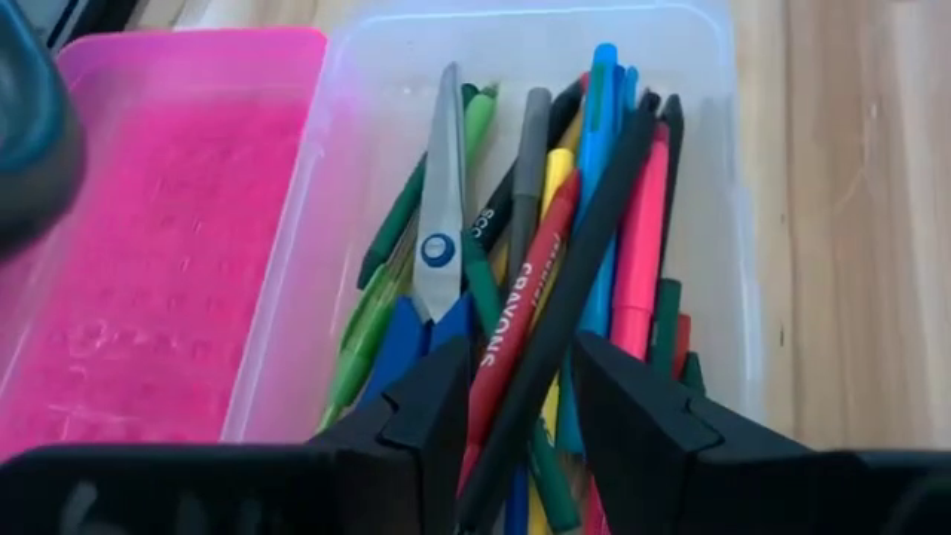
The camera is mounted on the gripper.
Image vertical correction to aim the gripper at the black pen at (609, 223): up
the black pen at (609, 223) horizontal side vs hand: right
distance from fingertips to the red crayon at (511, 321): 0.020 m
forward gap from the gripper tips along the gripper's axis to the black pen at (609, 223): 0.037 m
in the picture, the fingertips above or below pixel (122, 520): above
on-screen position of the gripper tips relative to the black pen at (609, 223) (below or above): below
